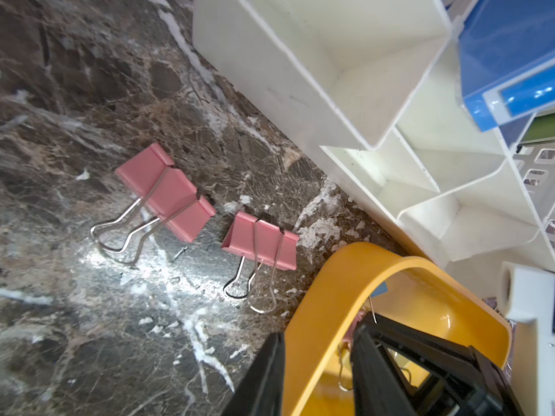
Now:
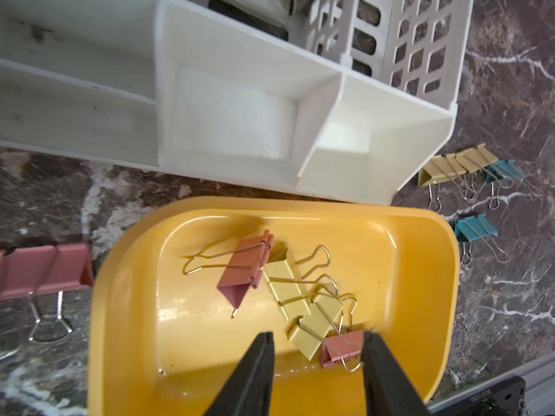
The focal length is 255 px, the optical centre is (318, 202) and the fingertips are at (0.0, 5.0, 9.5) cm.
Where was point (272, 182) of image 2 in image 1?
[433, 256]
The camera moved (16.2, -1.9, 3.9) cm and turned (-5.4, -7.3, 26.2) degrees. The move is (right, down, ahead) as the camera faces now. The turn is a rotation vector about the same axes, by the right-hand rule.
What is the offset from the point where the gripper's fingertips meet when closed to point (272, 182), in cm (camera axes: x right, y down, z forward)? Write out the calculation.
In image 1: (433, 256)
Lens distortion: small
Corrected for the turn = (433, 256) rotated by (5.4, 7.3, -26.2) degrees = (481, 168)
Shift in x = 481 − 272 = 209 px
Pixels from centre = 481 − 318 = 163 px
Depth = (focal length × move right − pixels from centre × move ahead) / shift = (255 × 16.2 − 163 × 3.9) / 209 = (4131 − 635.7) / 209 = 3495.3 / 209 = 16.7 cm
Right of the camera = (x − centre x) × depth / focal length = (272 − 318) × 16.7 / 255 = -3.0 cm
Down from the camera = (y − centre y) × depth / focal length = (182 − 202) × 16.7 / 255 = -1.3 cm
Offset = (right, down, depth) − fingertips = (-3.0, -1.3, 16.7) − (0.0, 5.0, 9.5) = (-3.0, -6.3, 7.2) cm
Between the fingers? no
